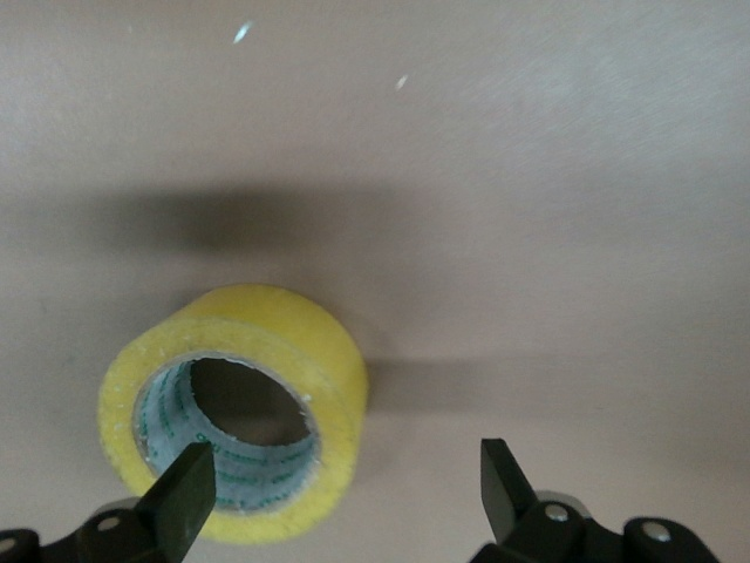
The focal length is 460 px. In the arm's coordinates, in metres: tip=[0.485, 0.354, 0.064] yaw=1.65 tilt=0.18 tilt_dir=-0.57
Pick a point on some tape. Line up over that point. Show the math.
Tape: at (277, 489)
Spot straight below the gripper: (358, 409)
Offset right in the picture ≈ -0.040 m
Offset up in the picture ≈ -0.046 m
Picture right, in the arm's axes = (cos(yaw), sin(yaw)) = (cos(1.65), sin(1.65)) = (-0.079, 0.997)
Picture up, in the arm's axes = (-sin(yaw), cos(yaw)) = (-0.997, -0.079)
Move = offset right * picture right + offset up * picture up = -0.040 * (-0.079, 0.997) + (-0.046) * (-0.997, -0.079) = (0.049, -0.036) m
Target = tip + move = (0.485, 0.354) + (0.049, -0.036) = (0.534, 0.318) m
Length of the move = sqrt(0.049^2 + (-0.036)^2) = 0.061 m
Lined up already (within 0.02 m)? 0.061 >= 0.02, so no
